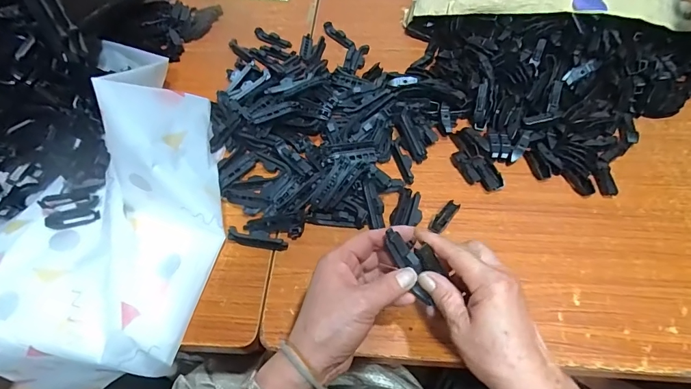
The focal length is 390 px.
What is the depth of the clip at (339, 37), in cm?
68.5
